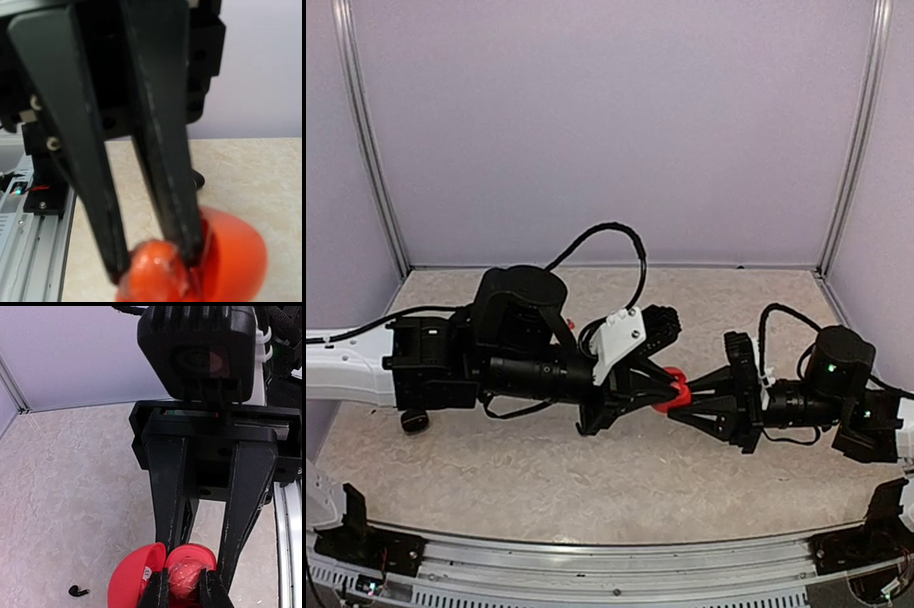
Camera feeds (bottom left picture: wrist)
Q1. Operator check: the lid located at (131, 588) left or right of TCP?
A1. That's left.

